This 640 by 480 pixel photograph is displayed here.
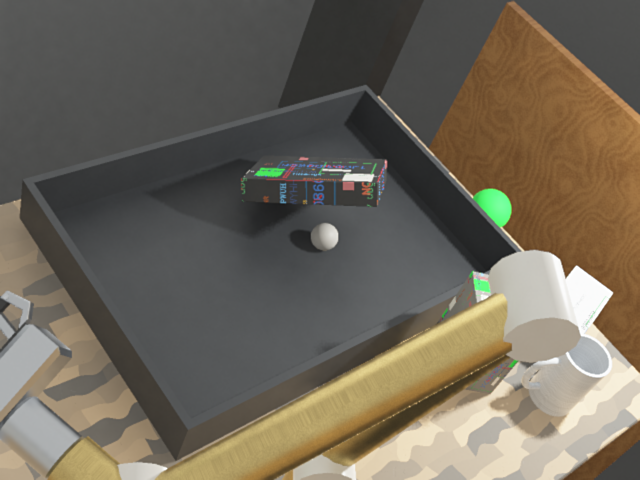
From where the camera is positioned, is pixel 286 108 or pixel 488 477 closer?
pixel 488 477

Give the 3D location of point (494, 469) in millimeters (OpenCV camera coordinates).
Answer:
(226, 297, 1151)

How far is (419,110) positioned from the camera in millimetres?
3191

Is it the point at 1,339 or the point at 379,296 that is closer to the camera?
the point at 1,339

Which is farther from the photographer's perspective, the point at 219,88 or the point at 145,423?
the point at 219,88

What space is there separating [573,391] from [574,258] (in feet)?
1.860

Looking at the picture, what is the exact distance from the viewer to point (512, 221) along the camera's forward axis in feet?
5.915

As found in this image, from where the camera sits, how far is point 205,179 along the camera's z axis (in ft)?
4.354

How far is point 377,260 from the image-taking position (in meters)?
1.325

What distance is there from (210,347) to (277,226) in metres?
0.245

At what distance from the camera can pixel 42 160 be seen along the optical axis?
2508 mm

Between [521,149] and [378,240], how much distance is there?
0.514 metres

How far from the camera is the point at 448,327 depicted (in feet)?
2.230

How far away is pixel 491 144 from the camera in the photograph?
1784 mm

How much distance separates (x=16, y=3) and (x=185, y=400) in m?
2.232

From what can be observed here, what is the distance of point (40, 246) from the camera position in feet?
3.786

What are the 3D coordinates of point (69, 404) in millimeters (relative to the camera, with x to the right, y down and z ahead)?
(-291, 191, 1032)
